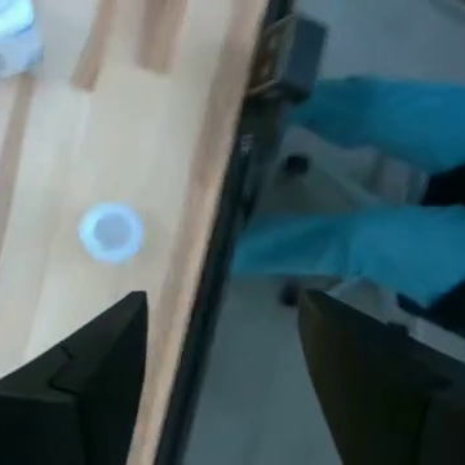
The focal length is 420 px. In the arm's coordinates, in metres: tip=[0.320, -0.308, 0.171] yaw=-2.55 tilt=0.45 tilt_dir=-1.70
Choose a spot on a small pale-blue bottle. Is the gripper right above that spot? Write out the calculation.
Small pale-blue bottle: at (111, 233)
Where the gripper would land: (122, 261)
Offset right in the picture ≈ -0.007 m
Offset up in the picture ≈ 0.018 m
Picture right, in the arm's axes = (cos(yaw), sin(yaw)) = (cos(-2.55), sin(-2.55)) = (-0.830, -0.558)
Picture up, in the arm's axes = (-sin(yaw), cos(yaw)) = (0.558, -0.830)
Move = offset right · picture right + offset up · picture up = -0.007 · (-0.830, -0.558) + 0.018 · (0.558, -0.830) = (0.016, -0.011) m
New position = tip + move = (0.320, -0.308) + (0.016, -0.011) = (0.336, -0.319) m
Length of the move = √(0.016² + (-0.011)²) = 0.019 m
Lined up (within 0.02 m)? 0.019 < 0.02, so yes
